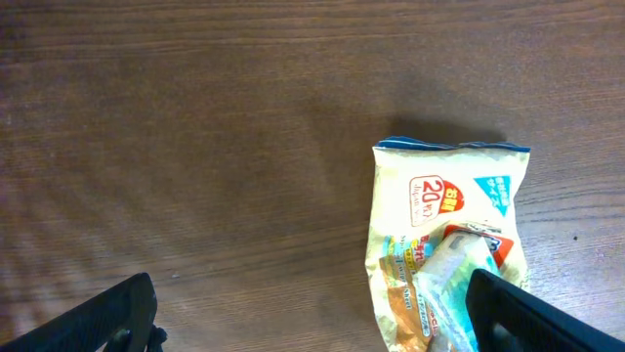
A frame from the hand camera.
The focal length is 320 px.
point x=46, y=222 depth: 0.223 m
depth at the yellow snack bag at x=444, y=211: 0.212 m
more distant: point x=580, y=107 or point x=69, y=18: Point x=580, y=107
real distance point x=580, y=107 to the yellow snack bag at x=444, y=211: 0.161 m
